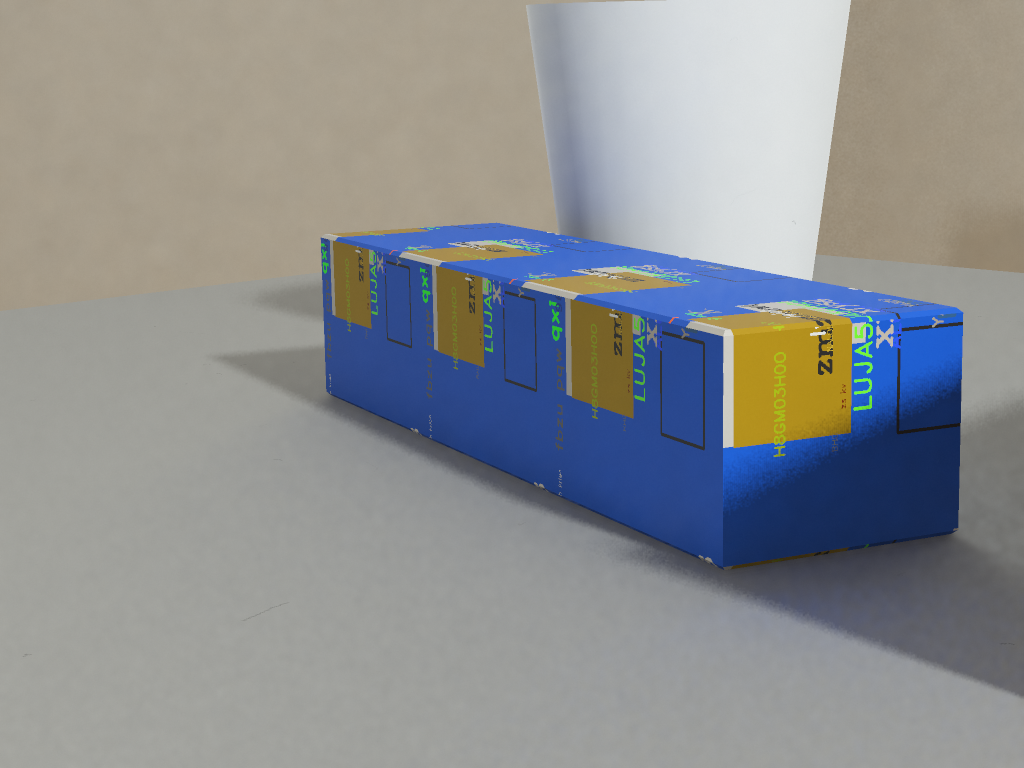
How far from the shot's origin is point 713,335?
29.8 cm

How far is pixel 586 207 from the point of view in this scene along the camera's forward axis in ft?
1.465

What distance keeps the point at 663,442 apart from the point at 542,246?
0.358 feet

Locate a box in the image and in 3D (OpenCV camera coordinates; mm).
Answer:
(658,385), at (24, 0, 315)

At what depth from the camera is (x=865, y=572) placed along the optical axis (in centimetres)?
30.1

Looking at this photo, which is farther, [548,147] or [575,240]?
[548,147]

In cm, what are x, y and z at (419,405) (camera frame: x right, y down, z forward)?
(-1.9, 0.4, 40.6)

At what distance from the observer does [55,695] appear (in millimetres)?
251

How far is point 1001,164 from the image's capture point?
3.280 meters

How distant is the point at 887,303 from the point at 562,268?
3.02 inches

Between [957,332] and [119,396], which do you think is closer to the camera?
[957,332]

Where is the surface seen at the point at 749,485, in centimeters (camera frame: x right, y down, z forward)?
(3.7, 1.6, 30.2)

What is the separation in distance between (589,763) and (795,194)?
9.49 inches

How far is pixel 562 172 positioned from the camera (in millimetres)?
452

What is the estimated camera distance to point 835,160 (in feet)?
10.531

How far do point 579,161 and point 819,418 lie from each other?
0.503 ft

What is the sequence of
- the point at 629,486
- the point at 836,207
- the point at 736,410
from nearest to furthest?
the point at 736,410, the point at 629,486, the point at 836,207

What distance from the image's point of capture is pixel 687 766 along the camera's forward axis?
22.3 centimetres
